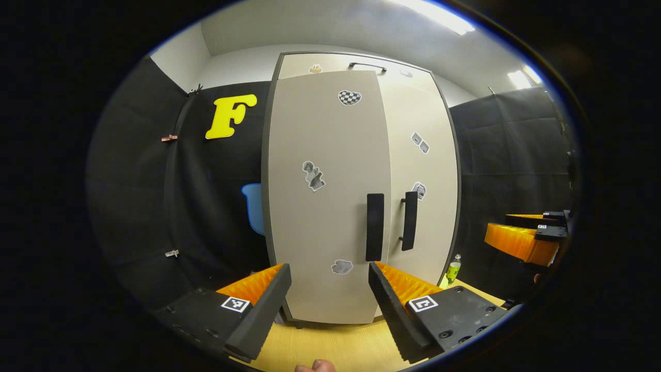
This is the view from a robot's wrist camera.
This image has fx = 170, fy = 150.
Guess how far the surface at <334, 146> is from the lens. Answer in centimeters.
Estimated at 32.3 cm.

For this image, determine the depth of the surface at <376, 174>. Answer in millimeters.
Roughly 319 mm from the viewpoint.

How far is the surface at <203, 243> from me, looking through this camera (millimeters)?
722 mm from the camera.

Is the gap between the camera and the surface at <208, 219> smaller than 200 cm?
Yes.

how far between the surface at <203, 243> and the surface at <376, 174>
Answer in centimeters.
The distance is about 102.7 cm.

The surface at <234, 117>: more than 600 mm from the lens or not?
Yes.

